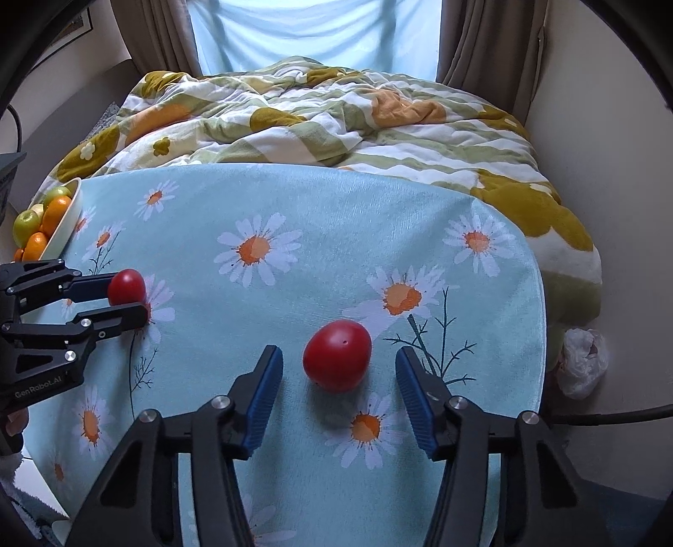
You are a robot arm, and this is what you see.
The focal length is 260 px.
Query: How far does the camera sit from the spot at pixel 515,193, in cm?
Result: About 31 centimeters.
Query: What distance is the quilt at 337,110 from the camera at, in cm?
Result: Depth: 50 centimeters.
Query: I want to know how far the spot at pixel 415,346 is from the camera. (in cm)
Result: The spot at pixel 415,346 sits about 13 centimeters away.
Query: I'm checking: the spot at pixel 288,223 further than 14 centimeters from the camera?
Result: Yes
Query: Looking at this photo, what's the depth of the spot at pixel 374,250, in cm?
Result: Roughly 16 centimeters.
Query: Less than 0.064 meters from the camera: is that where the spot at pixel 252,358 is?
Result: No
